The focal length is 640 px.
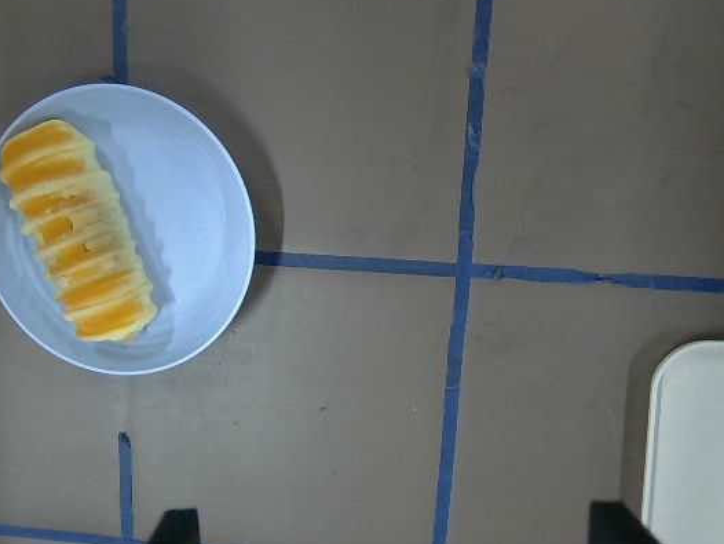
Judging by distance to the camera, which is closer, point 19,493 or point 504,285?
point 504,285

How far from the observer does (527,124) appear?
42.3cm

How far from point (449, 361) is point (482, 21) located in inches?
9.04

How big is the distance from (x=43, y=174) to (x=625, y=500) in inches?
18.23

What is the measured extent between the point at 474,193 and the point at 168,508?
339 mm

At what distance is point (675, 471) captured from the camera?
0.451 m

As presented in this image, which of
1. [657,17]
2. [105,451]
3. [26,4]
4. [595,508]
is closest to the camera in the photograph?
[595,508]

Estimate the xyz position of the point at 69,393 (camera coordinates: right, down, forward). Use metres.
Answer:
(-0.229, 0.095, 0.491)

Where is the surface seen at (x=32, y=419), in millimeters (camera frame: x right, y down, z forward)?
(-262, 117, 498)

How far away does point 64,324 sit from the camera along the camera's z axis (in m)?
0.465

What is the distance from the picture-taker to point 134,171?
1.477ft

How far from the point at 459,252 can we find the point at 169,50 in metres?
0.243

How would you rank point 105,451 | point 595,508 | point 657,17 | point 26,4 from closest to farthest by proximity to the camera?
point 595,508 → point 657,17 → point 26,4 → point 105,451

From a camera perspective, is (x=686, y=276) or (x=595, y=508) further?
(x=686, y=276)

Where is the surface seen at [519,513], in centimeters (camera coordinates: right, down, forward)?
(11.6, 17.8, 47.0)

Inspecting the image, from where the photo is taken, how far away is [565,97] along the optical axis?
0.418m

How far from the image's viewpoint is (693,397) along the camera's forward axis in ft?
1.447

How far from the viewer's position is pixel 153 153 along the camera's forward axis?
1.467 feet

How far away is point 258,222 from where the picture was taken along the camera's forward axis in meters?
0.453

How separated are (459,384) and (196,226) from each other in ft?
0.722

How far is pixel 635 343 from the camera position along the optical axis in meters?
0.440

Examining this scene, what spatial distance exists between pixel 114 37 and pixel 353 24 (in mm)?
166

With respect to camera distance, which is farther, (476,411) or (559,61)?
(476,411)
